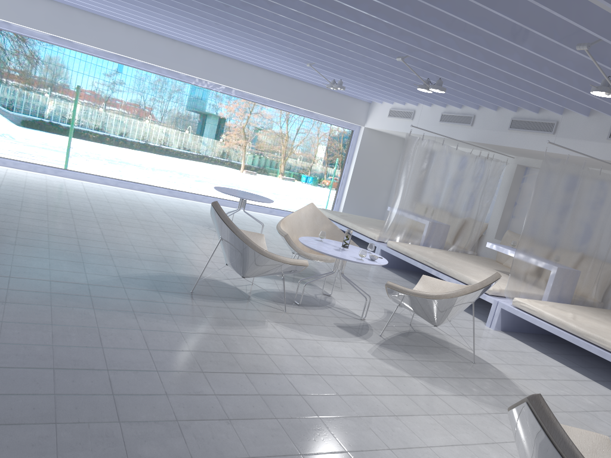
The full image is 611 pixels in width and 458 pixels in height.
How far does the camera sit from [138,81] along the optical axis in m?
9.78

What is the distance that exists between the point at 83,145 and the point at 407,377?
8093mm

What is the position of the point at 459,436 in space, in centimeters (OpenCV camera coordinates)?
(85, 115, 293)

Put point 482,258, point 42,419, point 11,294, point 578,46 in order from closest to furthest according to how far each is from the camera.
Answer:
point 42,419 < point 11,294 < point 578,46 < point 482,258

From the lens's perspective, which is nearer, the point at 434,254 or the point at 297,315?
the point at 297,315

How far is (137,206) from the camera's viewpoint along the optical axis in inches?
286

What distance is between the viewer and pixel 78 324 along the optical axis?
122 inches

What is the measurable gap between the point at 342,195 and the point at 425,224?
2.96 meters

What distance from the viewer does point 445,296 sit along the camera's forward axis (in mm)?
3984

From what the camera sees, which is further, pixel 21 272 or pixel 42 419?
pixel 21 272

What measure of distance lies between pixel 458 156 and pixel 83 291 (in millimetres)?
5674

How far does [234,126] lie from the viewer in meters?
10.8

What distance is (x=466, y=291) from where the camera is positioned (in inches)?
158

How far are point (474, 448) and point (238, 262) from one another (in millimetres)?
2160

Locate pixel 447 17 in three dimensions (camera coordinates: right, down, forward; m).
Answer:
(1.08, -1.62, 4.05)

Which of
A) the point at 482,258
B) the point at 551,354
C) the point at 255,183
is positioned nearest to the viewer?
the point at 551,354

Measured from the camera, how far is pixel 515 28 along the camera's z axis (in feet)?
12.9

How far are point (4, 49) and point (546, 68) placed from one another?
27.5ft

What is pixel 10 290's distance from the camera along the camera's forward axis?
11.0ft

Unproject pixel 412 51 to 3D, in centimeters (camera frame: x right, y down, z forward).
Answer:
(105, -175, 520)

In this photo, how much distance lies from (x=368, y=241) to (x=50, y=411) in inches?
228

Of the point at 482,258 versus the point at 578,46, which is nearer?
the point at 578,46

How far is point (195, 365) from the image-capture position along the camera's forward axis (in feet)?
9.72
